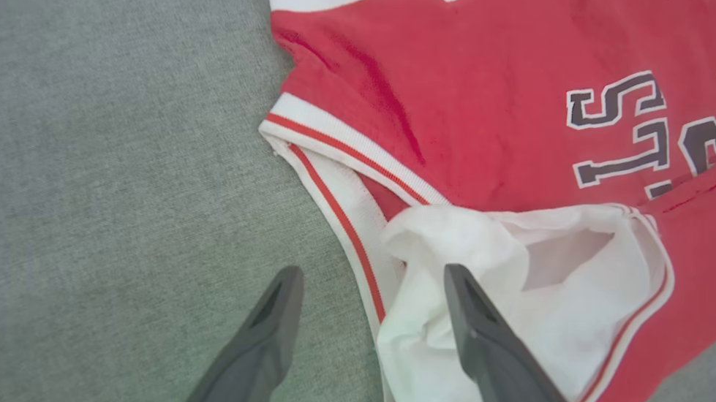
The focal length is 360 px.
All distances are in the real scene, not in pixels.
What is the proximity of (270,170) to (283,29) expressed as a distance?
76 millimetres

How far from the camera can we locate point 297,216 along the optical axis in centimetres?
17.4

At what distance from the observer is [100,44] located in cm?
19.3

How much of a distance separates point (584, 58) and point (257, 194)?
21.0 centimetres

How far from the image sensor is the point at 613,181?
0.638 ft

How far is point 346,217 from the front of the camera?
0.17 meters

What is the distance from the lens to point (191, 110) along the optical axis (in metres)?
0.18

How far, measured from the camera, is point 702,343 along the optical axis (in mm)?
178

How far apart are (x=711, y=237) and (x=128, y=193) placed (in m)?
0.31

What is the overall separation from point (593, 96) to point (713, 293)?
13.2cm

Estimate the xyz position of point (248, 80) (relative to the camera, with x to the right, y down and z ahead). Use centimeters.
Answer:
(-5.6, -6.2, 19.1)

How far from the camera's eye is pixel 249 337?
8.0cm

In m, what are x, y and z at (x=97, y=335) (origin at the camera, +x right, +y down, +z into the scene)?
(-0.112, 0.058, 0.156)

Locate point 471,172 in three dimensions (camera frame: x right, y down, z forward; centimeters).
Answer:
(5.8, -1.5, 18.3)

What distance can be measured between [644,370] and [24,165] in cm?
32.4

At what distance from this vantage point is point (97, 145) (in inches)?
6.96

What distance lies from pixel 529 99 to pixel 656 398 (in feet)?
0.57

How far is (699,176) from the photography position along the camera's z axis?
199 millimetres
